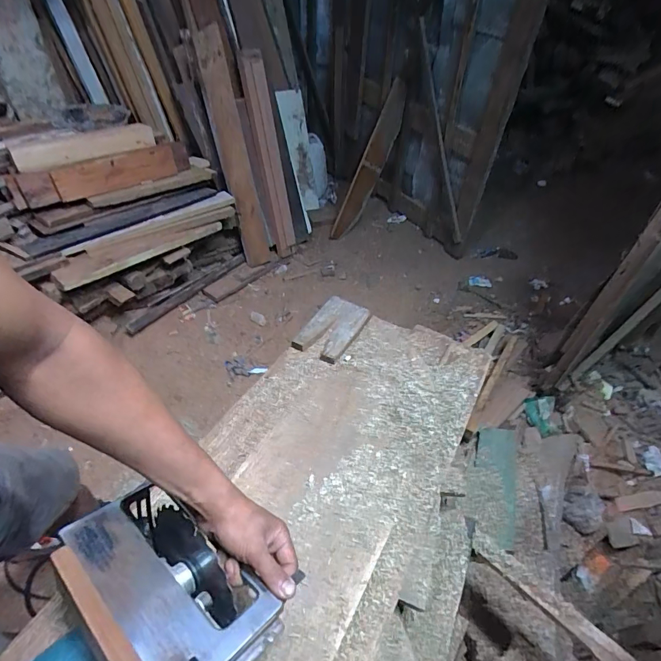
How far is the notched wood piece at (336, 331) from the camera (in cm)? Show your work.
Edges: (363, 307), (321, 360)
Real span: about 16.2 cm
Span in the image = sqrt((363 - 321)^2 + (360 - 307)^2) = 68 px
Focal length: about 410 px
Depth = focal length * real span / span in the image = 410 * 16.2 / 68 = 97.7 cm
